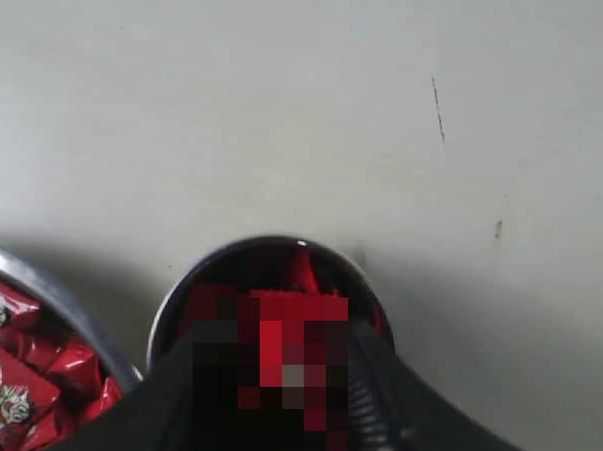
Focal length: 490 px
Compared with the fingertips, the red candy at pixel (20, 396) sits off to the side by 9.5 cm to the left.
The forward offset of the red candy at pixel (20, 396) from the gripper's fingertips along the tool axis is 4.9 cm.
The up/down offset of the red candy at pixel (20, 396) from the tool axis, in the end effector's frame, is 5.3 cm down.
